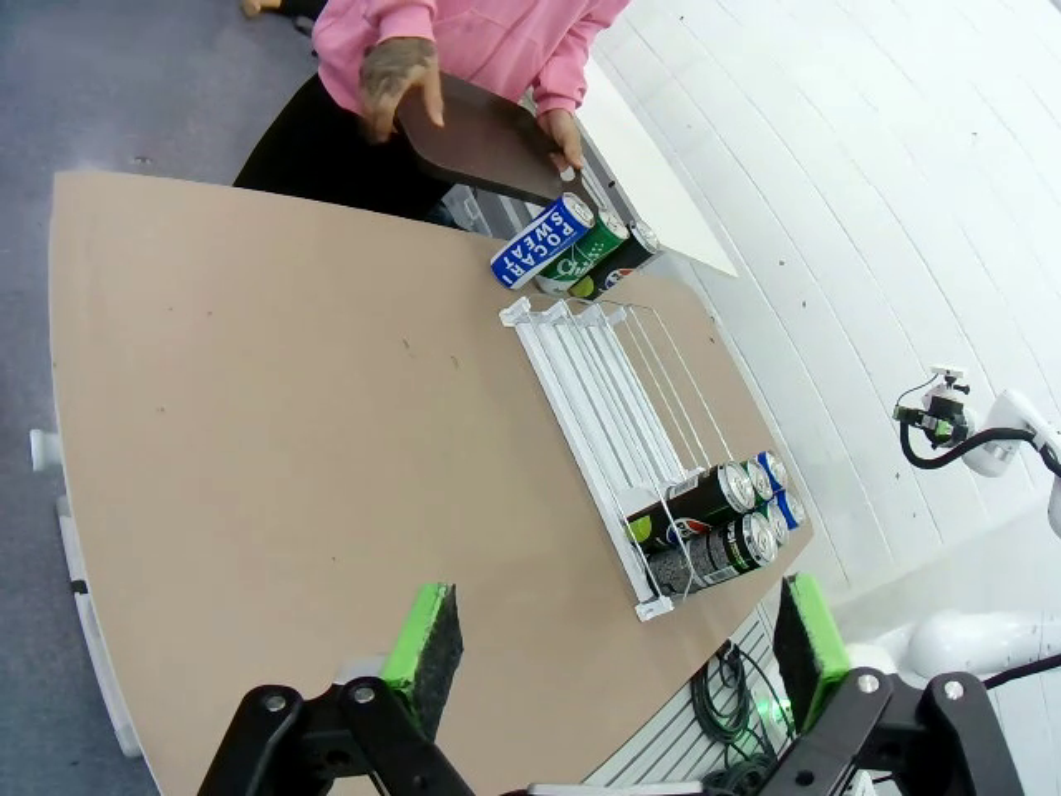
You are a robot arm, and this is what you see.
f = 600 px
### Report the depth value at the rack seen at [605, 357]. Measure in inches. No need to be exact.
32 inches

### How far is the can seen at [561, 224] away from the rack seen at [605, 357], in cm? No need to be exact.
21 centimeters

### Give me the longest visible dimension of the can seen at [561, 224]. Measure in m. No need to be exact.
0.14 meters

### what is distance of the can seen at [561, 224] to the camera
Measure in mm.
658 millimeters

